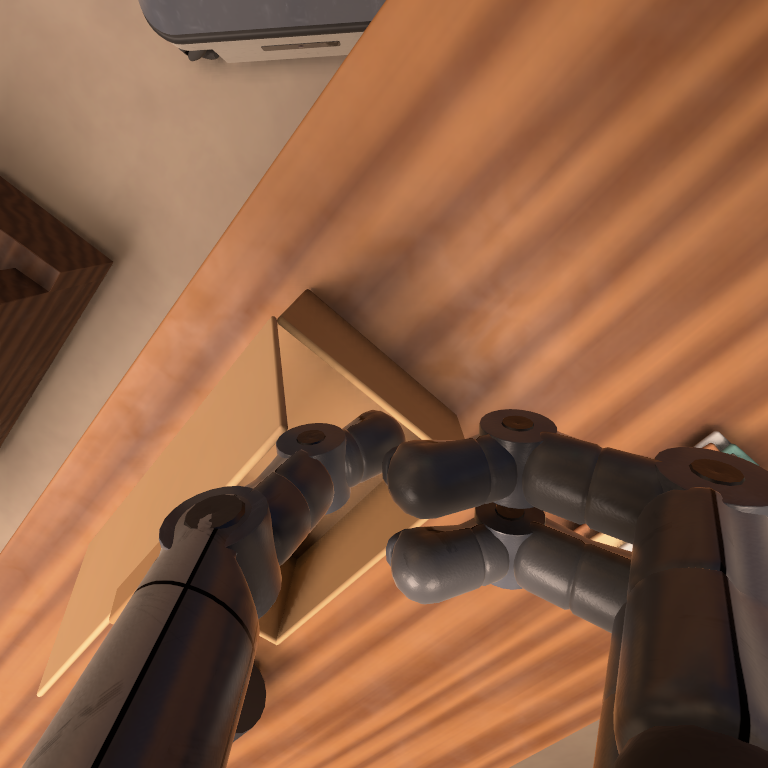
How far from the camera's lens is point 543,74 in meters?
0.205

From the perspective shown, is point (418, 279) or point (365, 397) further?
point (365, 397)

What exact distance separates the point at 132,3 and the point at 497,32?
998 millimetres

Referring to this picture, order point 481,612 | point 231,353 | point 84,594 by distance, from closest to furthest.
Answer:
point 84,594 < point 231,353 < point 481,612

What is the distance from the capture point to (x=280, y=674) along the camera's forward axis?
390 mm

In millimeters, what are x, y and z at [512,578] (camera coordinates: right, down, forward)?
(30, 45, 94)

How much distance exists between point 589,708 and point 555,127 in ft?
1.667

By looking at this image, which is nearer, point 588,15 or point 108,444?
point 588,15

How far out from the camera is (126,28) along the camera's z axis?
2.688 feet

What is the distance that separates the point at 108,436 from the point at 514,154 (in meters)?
0.315

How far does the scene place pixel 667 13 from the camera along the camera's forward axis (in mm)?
195

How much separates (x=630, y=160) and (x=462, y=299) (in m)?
0.112

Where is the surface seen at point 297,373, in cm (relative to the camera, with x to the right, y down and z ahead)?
(-5.6, -0.7, 26.6)

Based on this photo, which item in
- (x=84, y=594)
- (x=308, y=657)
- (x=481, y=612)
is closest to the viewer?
(x=84, y=594)

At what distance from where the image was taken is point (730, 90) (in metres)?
0.207

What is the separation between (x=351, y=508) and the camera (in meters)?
0.309

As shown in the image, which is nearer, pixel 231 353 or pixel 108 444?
pixel 231 353

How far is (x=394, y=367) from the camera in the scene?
255mm

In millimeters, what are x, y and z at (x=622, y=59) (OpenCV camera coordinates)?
(117, -160, 202)

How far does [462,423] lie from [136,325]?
3.461ft

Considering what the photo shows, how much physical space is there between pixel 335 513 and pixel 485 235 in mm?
220

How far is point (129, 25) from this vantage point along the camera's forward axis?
817mm

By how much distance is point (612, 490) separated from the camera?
0.072 meters
